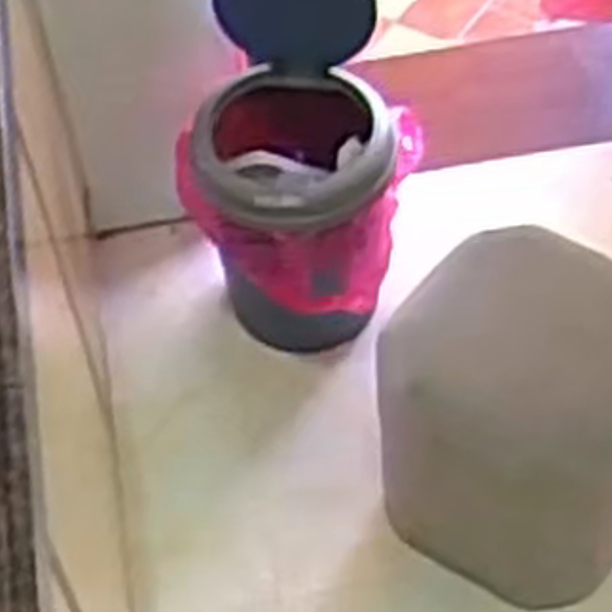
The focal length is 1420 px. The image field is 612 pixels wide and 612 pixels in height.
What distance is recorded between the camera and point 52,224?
73.85 inches

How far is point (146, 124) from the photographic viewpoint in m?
1.821

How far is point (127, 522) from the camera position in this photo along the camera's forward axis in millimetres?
1559

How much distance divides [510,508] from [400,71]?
1.044 meters

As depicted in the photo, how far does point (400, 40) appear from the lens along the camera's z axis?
2.281 metres

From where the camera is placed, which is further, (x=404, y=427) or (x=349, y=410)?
(x=349, y=410)

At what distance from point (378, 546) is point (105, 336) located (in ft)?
1.573

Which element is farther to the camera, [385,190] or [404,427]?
[385,190]

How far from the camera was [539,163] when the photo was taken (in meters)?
1.977

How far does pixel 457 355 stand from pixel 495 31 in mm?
1053

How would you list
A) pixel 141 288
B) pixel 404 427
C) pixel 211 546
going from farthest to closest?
pixel 141 288, pixel 211 546, pixel 404 427

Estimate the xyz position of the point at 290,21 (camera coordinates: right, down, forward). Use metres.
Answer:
(-0.018, -0.335, 1.672)

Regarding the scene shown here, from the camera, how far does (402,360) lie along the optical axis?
138.5 cm

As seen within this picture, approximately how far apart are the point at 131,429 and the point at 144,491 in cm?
24.9

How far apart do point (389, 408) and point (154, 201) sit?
25.34 inches

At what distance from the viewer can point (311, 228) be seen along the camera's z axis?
5.220ft

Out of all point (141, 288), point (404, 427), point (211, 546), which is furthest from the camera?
point (141, 288)

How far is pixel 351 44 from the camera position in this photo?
167.0cm

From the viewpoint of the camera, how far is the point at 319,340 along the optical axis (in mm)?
1743

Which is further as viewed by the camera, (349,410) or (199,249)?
(199,249)

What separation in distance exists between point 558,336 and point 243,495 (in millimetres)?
429

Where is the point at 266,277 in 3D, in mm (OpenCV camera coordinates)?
(-45, -32, 1617)

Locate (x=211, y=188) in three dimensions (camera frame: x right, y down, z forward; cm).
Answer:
(-10.6, -13.2, 159.9)
